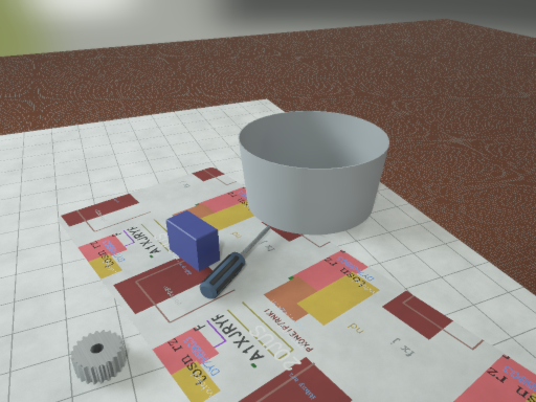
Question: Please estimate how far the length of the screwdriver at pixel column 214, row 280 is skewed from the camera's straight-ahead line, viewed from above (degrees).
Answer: around 28°

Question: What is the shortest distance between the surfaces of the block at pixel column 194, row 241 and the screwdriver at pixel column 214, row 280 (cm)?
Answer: around 1.6 cm

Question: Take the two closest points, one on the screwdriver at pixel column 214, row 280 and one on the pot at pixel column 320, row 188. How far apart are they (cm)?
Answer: around 1.7 cm

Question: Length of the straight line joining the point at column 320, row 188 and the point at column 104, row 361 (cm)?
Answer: around 33.8 cm

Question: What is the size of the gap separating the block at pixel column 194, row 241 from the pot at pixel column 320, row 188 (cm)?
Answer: around 10.1 cm

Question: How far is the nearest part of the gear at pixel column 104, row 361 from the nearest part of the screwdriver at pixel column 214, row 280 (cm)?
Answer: around 10.8 cm

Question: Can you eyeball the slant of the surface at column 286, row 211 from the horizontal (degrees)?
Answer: around 84°

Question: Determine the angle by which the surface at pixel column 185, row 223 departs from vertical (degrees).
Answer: around 89°

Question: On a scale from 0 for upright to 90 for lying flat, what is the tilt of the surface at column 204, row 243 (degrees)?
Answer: around 1°

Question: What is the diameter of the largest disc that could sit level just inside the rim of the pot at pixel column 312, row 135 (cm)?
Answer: around 22.5 cm

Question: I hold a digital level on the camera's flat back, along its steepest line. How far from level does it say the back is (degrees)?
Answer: around 60°

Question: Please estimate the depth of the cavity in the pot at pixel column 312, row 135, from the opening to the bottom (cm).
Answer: around 10.7 cm

